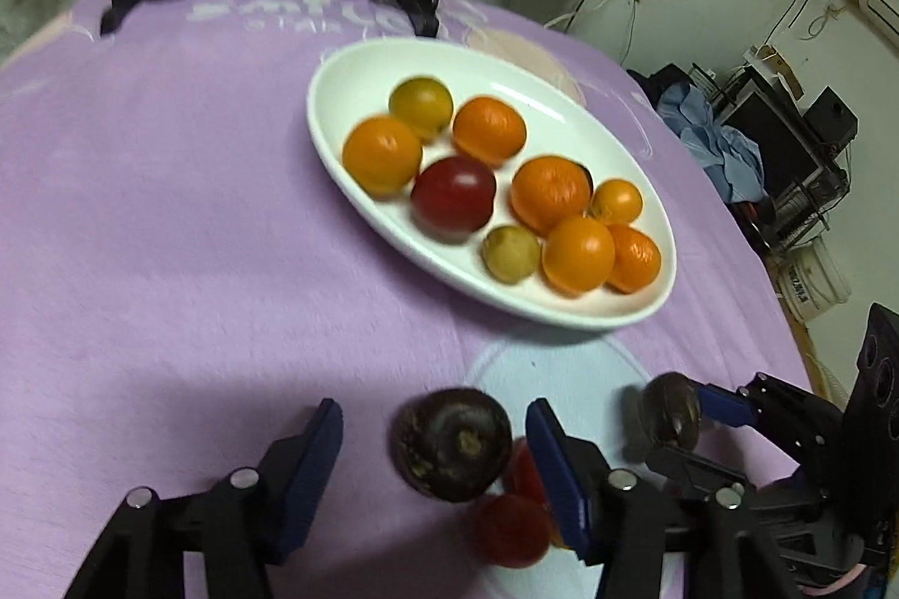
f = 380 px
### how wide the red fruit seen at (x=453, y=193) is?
Approximately 0.035 metres

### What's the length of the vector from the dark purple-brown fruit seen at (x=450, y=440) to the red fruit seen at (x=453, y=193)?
Approximately 0.097 metres

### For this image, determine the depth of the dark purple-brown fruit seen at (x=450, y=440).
Approximately 0.122 metres

